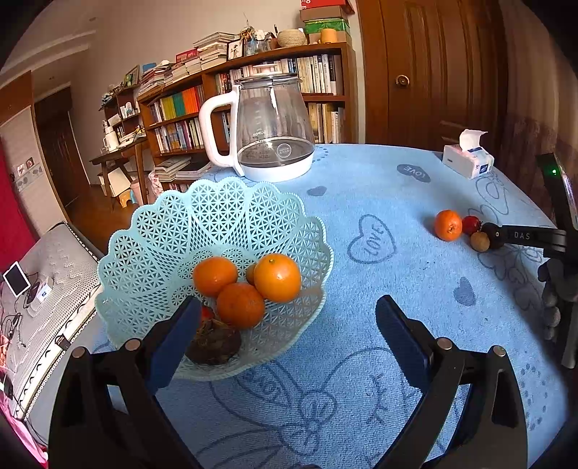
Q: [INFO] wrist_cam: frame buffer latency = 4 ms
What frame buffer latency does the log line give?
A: The log line gives a frame buffer latency of 4 ms.
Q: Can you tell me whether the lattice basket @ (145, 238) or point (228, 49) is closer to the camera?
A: The lattice basket @ (145, 238)
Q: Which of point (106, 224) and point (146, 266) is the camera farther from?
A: Point (106, 224)
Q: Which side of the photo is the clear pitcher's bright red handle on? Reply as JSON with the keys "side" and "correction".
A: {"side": "left", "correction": "The pitcher's handle is white, not bright red; it is on the left side of the pitcher."}
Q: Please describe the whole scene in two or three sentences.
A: The view is of a room in a home, with a cloth-covered table in front and shelves full of books behind it. Fruit sits in a basket on the table, and more small round items lie near a tissue box towards the far right. Black gripper parts reach in from the bottom, and another dark gripper is visible at the right edge.
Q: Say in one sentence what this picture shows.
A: A table with a blue cloth holds a basket of fruit, a clear pitcher and a few loose items, with black gripper fingers in the foreground.
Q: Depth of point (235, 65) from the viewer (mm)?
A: 919 millimetres
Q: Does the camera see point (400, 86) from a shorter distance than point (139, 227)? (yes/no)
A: No
